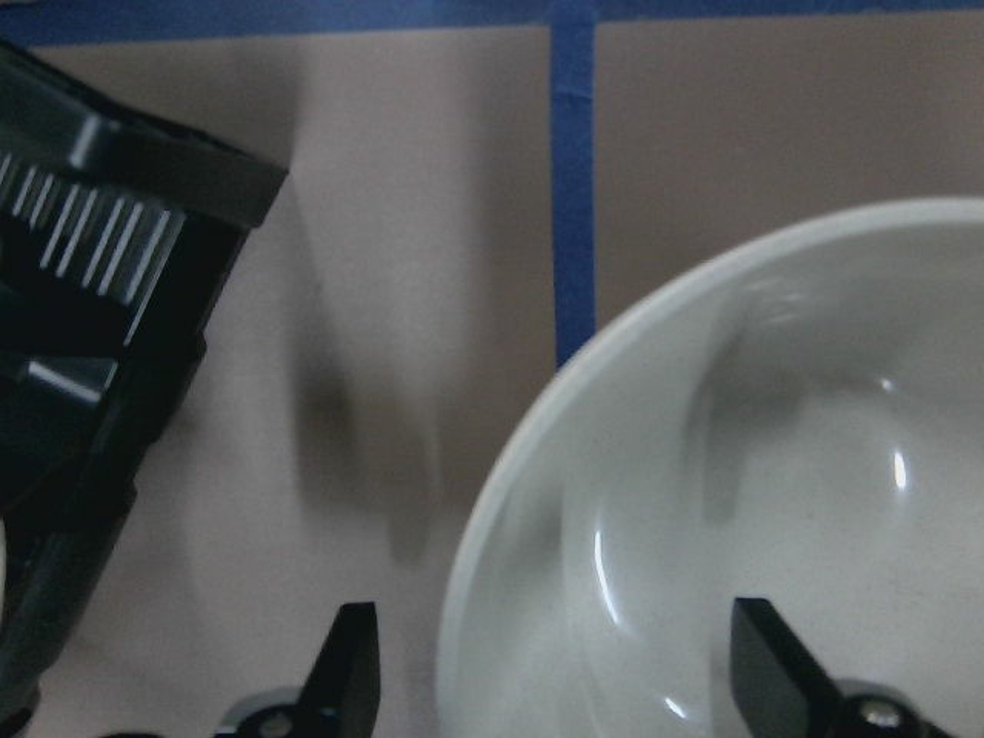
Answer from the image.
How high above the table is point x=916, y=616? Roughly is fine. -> Approximately 2 cm
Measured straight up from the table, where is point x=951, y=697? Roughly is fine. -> Approximately 3 cm
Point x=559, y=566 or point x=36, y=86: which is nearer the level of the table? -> Point x=559, y=566
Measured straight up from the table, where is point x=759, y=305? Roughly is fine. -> Approximately 2 cm
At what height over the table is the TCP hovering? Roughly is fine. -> Approximately 3 cm
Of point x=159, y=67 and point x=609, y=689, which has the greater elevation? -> Point x=609, y=689
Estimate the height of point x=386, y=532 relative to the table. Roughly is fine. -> Approximately 0 cm
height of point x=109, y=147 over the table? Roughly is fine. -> Approximately 7 cm
